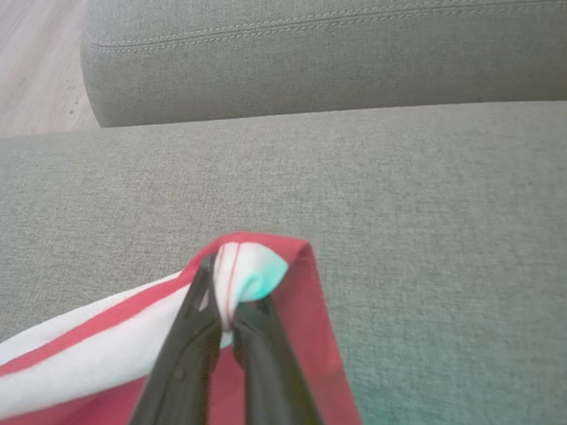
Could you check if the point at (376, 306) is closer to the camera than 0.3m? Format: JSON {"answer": true}
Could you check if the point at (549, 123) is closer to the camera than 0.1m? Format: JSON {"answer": false}
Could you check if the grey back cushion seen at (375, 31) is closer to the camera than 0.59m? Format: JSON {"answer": true}
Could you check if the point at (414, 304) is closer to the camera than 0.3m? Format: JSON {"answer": true}
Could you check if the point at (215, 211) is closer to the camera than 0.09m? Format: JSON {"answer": false}
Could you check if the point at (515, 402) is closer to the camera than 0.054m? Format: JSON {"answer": false}
